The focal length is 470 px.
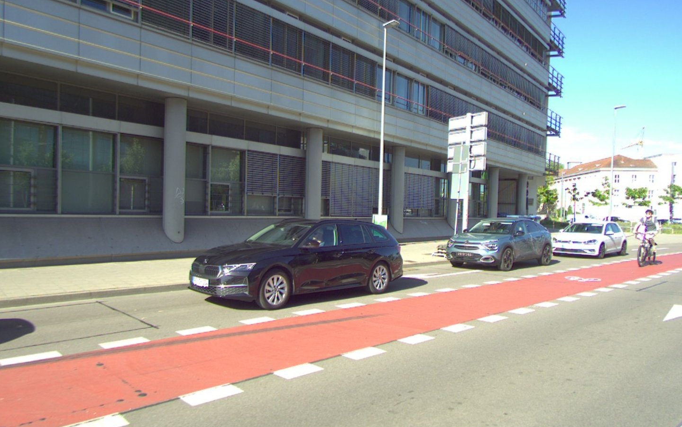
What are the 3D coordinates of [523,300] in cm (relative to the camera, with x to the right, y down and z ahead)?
(329, 152, 900)

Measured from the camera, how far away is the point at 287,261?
7.57 m

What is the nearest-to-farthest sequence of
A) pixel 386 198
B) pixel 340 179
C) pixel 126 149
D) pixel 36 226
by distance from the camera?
pixel 36 226
pixel 126 149
pixel 340 179
pixel 386 198

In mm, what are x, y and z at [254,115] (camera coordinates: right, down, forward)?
(-2965, -3200, 15814)

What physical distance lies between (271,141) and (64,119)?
23.6 feet

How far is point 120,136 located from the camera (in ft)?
40.9

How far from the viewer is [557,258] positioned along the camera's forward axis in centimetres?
1799

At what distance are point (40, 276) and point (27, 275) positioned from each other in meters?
0.27

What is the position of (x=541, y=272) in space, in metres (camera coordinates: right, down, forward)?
(5.49, 1.56, 13.68)

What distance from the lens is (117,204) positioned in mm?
12112

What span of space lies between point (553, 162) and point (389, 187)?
25.2 metres

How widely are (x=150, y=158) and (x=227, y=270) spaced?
753cm

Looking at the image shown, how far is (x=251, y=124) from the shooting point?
1591cm

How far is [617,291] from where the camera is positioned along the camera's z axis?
34.0ft

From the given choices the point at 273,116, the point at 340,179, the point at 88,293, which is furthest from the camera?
the point at 340,179

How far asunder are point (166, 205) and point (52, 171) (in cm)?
297

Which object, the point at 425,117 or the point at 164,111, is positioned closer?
the point at 164,111

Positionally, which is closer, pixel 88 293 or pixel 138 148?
pixel 88 293

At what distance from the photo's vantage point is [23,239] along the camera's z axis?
986cm

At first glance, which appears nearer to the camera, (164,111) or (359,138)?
(164,111)

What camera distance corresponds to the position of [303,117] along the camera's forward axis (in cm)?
1622

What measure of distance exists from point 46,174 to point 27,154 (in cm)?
61

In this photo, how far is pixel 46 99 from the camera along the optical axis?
1079cm
